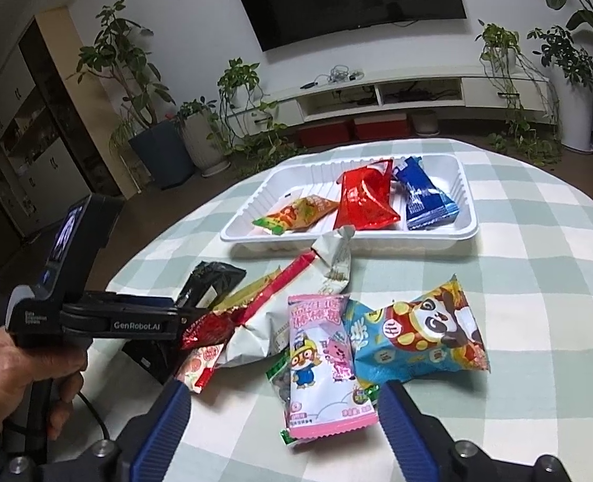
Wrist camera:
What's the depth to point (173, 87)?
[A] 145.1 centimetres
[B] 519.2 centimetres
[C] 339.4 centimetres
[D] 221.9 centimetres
[D]
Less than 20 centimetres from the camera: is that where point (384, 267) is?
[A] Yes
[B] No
[B]
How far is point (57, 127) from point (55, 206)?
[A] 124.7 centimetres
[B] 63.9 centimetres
[A]
